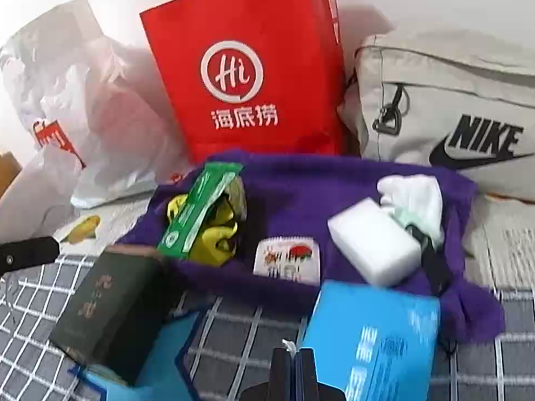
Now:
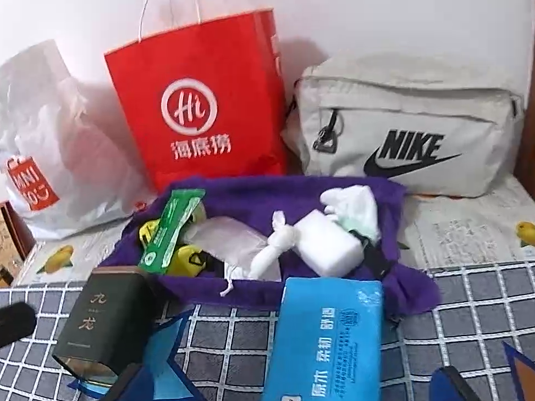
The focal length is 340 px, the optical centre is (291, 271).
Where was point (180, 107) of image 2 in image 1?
[221, 71]
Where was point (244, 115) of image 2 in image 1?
[294, 84]
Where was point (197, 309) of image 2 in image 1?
[217, 303]
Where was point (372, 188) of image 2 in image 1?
[438, 180]
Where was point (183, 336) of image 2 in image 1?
[197, 334]
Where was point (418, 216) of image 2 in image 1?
[487, 219]
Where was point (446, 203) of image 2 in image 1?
[519, 208]
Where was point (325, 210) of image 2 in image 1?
[381, 200]
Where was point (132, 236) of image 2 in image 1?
[158, 211]
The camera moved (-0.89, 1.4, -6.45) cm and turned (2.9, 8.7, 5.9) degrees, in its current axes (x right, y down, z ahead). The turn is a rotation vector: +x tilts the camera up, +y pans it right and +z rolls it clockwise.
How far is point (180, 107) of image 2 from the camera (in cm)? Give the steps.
Match in image 1: (221, 71)
Lens distortion: too large to triangulate
Depth ≈ 42.1 cm
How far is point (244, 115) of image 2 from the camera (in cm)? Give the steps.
Match in image 1: (294, 84)
Lens distortion: too large to triangulate
Depth ≈ 42.7 cm
